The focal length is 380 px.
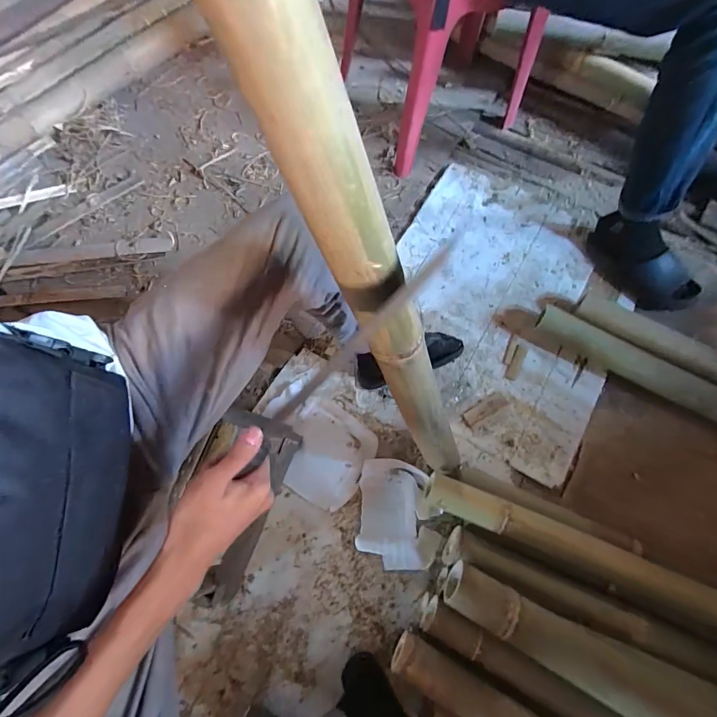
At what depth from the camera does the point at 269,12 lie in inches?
8.04

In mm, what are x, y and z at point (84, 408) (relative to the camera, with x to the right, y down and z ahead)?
(-225, 41, 310)

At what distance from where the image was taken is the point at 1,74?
1.163 meters

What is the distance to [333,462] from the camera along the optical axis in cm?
82.1

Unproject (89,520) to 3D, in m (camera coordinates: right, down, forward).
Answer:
(-0.227, 0.136, 0.317)

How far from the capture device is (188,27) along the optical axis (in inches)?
50.46

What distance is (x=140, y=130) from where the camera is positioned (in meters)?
1.202

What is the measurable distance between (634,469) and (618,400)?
0.156 m

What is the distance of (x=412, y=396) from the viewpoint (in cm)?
54.0

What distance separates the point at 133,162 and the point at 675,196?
1.437 meters

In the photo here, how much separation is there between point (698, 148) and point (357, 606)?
112.7 centimetres

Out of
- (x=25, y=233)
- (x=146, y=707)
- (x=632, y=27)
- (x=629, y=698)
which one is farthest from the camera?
(x=25, y=233)

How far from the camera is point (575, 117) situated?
1188mm

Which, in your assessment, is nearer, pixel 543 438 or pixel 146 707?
pixel 146 707

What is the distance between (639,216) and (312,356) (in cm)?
84.6

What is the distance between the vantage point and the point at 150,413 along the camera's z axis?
16.80 inches

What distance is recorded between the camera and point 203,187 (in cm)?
110.9

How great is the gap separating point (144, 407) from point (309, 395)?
474 millimetres

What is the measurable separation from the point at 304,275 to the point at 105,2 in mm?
1665

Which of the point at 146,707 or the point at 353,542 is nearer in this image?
the point at 146,707

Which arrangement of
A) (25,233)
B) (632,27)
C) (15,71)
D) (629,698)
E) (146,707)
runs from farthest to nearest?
(15,71)
(25,233)
(632,27)
(629,698)
(146,707)

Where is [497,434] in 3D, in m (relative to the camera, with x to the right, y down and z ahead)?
(0.312, 0.171, 0.845)

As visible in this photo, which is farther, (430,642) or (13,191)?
(13,191)
